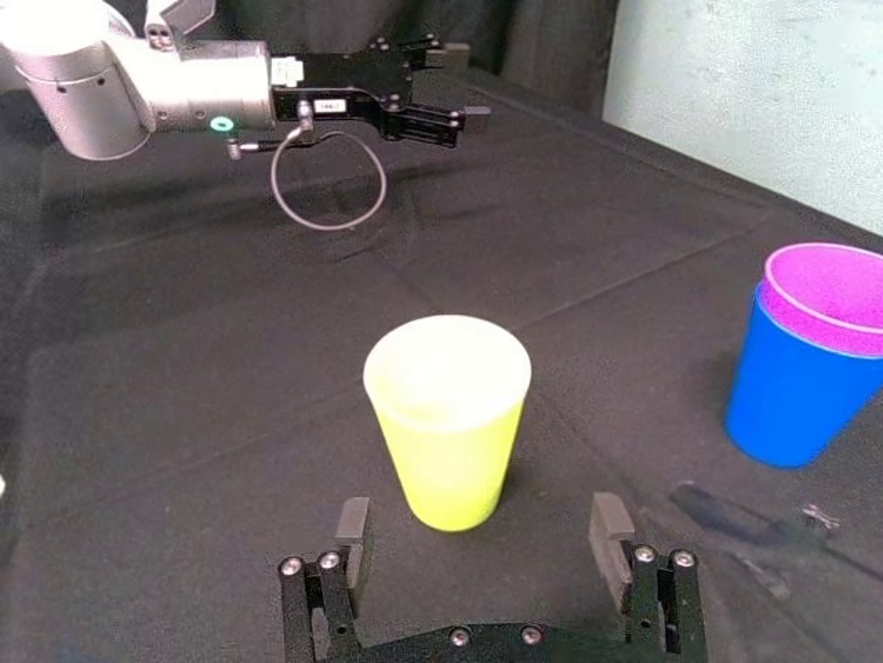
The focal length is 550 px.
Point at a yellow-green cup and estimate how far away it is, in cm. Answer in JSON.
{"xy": [446, 376], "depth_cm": 24.0}
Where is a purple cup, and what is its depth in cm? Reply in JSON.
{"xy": [820, 289], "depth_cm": 25.6}
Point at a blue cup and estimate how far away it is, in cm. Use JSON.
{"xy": [798, 392], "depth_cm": 23.1}
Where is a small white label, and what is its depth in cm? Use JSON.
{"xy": [323, 104], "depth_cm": 37.0}
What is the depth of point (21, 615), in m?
0.222
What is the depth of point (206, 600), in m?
0.224
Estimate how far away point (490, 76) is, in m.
0.797
